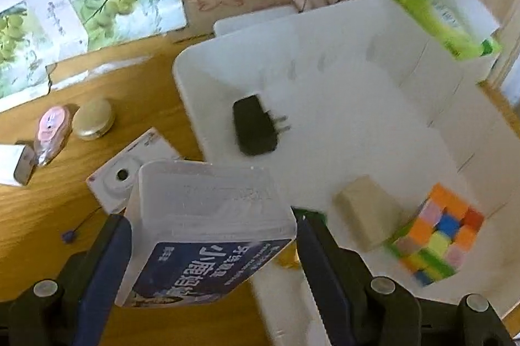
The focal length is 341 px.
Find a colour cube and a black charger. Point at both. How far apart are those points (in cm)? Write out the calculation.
Colour cube: pixel (434, 236), depth: about 20.3 cm
Black charger: pixel (254, 125), depth: about 32.0 cm
Gap in the image plane: about 14.7 cm
Depth gap = 32.0 - 20.3 = 11.7 cm
Total distance = sqrt(gap in the image plane^2 + depth gap^2) = sqrt(14.7^2 + 11.7^2) = 18.8 cm
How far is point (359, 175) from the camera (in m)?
0.297
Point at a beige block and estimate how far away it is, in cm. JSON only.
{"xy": [368, 211], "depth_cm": 25.4}
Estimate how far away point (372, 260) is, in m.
0.251
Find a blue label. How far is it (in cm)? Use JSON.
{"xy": [201, 273], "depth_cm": 12.4}
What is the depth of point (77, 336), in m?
0.062
